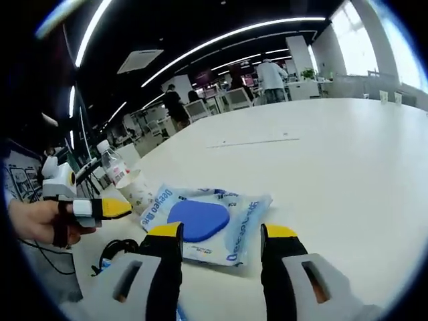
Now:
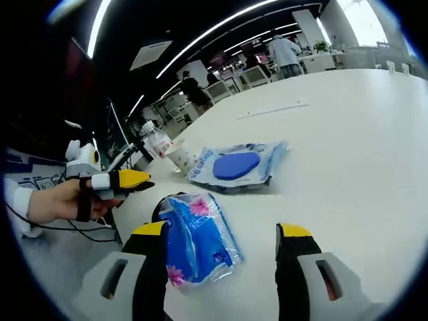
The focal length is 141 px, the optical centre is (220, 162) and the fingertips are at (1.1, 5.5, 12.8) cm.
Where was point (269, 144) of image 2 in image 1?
[245, 196]
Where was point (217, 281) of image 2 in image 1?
out of view
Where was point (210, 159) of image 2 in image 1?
[167, 202]
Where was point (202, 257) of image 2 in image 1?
out of view
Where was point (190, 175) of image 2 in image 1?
[143, 219]
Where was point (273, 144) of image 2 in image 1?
[250, 199]
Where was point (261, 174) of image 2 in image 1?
[228, 247]
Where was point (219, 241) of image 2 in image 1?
out of view
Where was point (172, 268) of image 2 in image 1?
out of view
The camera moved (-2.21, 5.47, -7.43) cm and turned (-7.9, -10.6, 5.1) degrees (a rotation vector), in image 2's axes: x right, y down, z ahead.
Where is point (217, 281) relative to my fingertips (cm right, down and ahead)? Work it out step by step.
Match in image 1: out of view, so can't triangulate
Depth ≈ 12.5 cm
Right of the camera ≈ -0.3 cm
Down from the camera ≈ 14.4 cm
Offset = (right, down, depth) - fingertips = (-0.3, 14.4, 12.5) - (1.1, 5.5, 12.8) = (-1.4, 8.9, -0.3) cm
Between the fingers? no
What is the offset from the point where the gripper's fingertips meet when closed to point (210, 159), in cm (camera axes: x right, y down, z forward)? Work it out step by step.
Match in image 1: (167, 202)
Lens distortion: too large to triangulate
Depth ≈ 34.9 cm
Right of the camera = (x - centre x) · depth / focal length = (210 - 220) · 34.9 / 141 = -2.5 cm
Down from the camera = (y - centre y) · depth / focal length = (159 - 162) · 34.9 / 141 = -0.7 cm
Offset = (right, down, depth) - fingertips = (-2.5, -0.7, 34.9) - (1.1, 5.5, 12.8) = (-3.6, -6.2, 22.1) cm
Between the fingers? no
